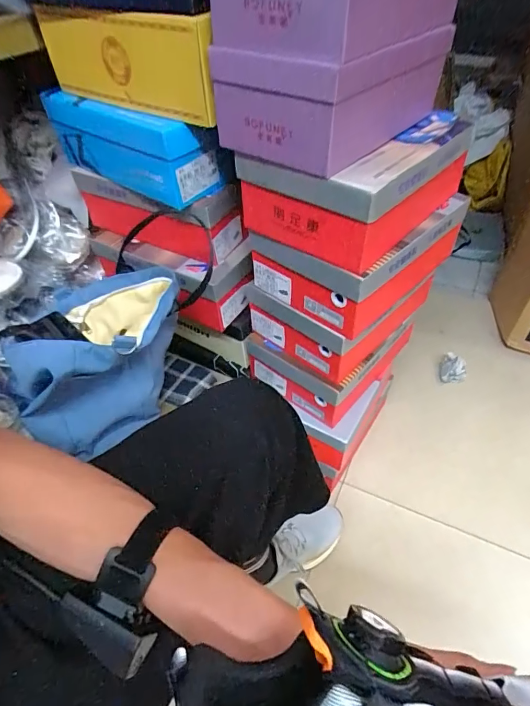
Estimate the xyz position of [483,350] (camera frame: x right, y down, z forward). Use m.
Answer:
(0.613, -0.007, 1.161)

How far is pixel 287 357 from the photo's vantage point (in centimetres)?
74.1

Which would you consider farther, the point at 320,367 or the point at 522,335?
the point at 522,335

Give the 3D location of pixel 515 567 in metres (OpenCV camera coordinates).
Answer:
(0.468, 0.401, 0.772)

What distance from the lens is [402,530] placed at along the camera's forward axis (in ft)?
2.793

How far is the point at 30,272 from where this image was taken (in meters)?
0.755

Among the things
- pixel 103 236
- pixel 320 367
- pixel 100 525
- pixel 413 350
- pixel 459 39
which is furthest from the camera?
pixel 459 39

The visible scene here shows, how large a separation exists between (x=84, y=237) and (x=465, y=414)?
96.5 cm

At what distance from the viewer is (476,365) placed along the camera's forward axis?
1135mm

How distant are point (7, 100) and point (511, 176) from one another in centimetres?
160.7

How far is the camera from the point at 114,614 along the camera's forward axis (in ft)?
0.961

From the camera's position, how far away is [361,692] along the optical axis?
0.567ft

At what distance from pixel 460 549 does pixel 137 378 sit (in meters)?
0.693

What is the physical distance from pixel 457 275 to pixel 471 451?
69.5 cm

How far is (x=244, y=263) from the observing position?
71.8cm

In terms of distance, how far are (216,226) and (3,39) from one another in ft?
1.240

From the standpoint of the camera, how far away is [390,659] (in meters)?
0.184

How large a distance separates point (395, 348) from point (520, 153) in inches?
46.62

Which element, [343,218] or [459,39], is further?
[459,39]

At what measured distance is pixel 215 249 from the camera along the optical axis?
26.75 inches

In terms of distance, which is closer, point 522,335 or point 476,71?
point 522,335

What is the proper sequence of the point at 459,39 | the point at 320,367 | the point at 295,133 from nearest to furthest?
the point at 295,133 → the point at 320,367 → the point at 459,39

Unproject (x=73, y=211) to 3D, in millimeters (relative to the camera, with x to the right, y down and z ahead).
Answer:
(-376, -279, 812)
